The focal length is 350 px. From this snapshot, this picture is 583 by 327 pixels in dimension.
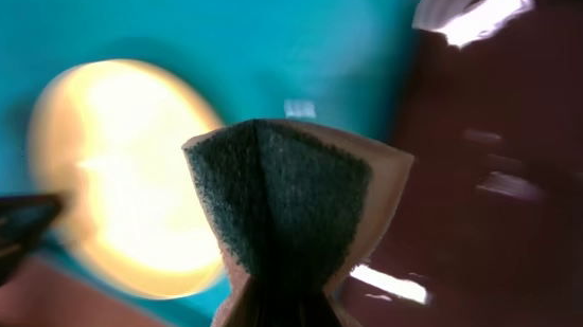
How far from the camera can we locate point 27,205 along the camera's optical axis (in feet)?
0.840

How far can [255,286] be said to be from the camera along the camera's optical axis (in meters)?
0.078

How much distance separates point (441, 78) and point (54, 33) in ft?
0.938

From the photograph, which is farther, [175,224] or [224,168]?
[175,224]

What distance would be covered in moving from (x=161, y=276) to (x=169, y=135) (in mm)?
128

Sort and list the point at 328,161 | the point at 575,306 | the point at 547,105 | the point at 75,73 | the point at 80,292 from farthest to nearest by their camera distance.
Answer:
the point at 80,292, the point at 75,73, the point at 575,306, the point at 547,105, the point at 328,161

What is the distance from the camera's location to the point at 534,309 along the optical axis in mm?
202

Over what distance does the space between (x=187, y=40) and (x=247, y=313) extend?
8.11 inches

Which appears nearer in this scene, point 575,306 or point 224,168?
point 224,168

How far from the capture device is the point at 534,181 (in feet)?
0.603

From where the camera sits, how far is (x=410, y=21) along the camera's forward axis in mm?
182

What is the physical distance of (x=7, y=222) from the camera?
0.787 ft

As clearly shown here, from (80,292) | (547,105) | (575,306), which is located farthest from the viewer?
(80,292)

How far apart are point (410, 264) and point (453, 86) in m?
0.111

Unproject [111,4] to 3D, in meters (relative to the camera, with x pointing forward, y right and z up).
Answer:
(0.240, -0.129, 0.114)

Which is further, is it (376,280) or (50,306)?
(50,306)

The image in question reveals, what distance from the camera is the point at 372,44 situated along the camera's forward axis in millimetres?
191

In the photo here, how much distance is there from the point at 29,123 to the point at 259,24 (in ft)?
0.791

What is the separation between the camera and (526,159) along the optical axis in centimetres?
18.2

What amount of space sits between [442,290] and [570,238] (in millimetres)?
74

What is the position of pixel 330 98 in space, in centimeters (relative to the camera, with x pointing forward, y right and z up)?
(20.7, 2.3, 3.9)

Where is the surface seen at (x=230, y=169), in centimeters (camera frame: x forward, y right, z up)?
(8.0, -1.4, -0.1)

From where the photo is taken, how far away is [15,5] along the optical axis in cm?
27.0
